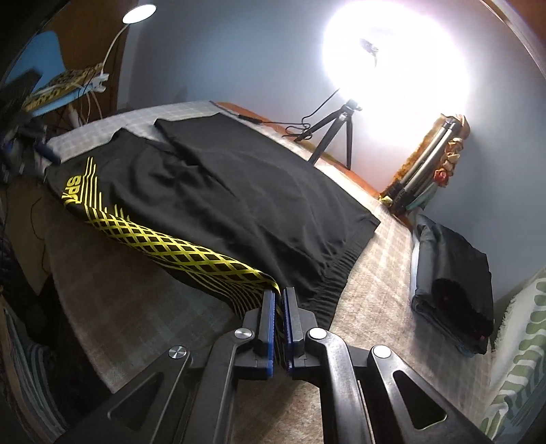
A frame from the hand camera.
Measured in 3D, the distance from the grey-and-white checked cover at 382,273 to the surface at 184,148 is 35.6 cm.
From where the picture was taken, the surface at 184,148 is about 28.3 cm away.
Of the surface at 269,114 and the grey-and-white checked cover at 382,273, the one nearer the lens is the grey-and-white checked cover at 382,273.
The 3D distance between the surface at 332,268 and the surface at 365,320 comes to 7.6 cm.
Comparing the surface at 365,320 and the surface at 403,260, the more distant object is the surface at 403,260.
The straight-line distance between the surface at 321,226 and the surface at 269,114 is 49.2 cm.
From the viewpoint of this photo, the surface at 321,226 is 27.9 cm away.
